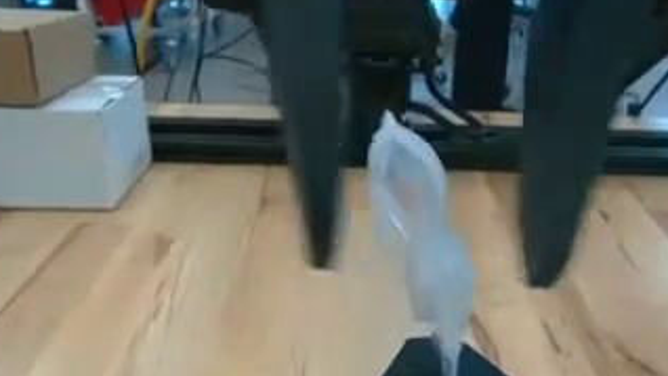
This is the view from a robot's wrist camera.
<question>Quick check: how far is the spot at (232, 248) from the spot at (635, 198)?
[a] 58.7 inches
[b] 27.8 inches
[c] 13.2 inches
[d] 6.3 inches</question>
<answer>c</answer>
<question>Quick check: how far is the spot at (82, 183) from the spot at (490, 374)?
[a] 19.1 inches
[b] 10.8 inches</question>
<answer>a</answer>
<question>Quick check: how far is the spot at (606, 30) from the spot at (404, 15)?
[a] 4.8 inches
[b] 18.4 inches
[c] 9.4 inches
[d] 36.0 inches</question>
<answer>b</answer>
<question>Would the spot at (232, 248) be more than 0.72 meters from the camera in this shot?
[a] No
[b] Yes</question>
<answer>a</answer>
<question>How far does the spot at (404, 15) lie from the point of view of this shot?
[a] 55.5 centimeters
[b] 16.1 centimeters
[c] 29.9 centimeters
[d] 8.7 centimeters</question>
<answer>a</answer>
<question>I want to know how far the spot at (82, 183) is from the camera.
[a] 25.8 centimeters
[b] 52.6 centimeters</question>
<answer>b</answer>
